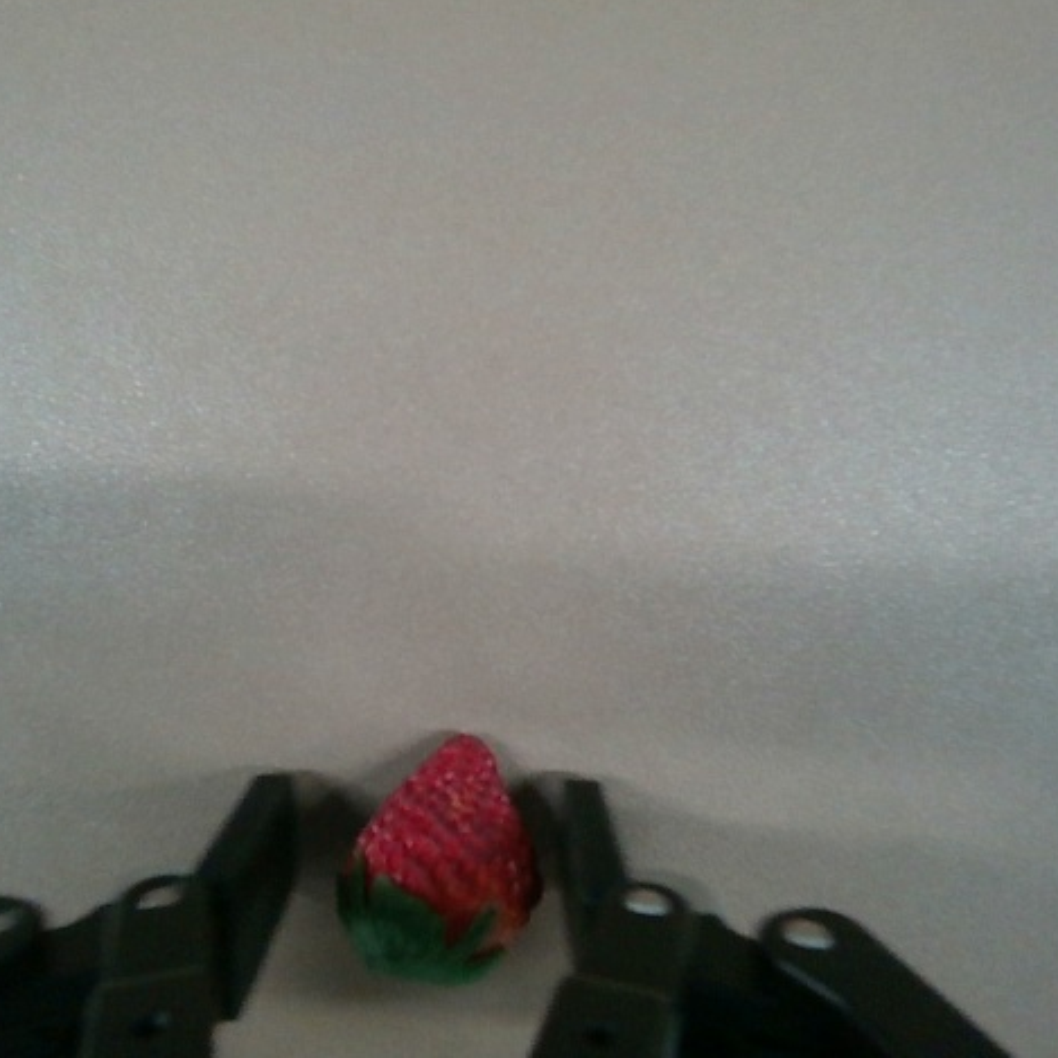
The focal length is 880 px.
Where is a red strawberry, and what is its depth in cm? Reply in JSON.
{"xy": [441, 887], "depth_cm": 12.7}
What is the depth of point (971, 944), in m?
0.154
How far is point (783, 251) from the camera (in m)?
0.153
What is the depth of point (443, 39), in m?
0.154
